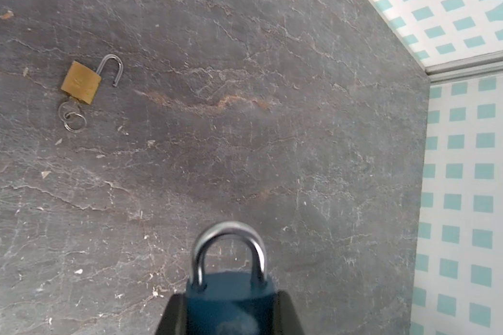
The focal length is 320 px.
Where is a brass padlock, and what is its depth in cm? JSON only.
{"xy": [81, 80], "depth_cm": 25.5}
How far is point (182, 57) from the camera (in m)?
0.325
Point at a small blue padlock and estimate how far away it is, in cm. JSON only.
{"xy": [229, 299], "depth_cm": 8.4}
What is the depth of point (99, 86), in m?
0.273
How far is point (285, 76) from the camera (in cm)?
41.9
